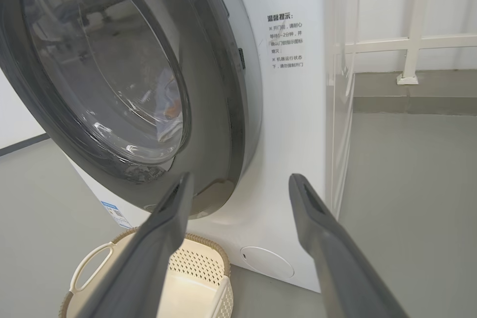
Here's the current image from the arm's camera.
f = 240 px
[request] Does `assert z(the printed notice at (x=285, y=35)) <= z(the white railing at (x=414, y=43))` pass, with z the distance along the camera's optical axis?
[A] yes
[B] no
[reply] A
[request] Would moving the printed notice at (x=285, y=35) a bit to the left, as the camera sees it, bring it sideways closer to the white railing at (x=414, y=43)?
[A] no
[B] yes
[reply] A
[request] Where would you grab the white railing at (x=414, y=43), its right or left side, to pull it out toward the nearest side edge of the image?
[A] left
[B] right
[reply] B
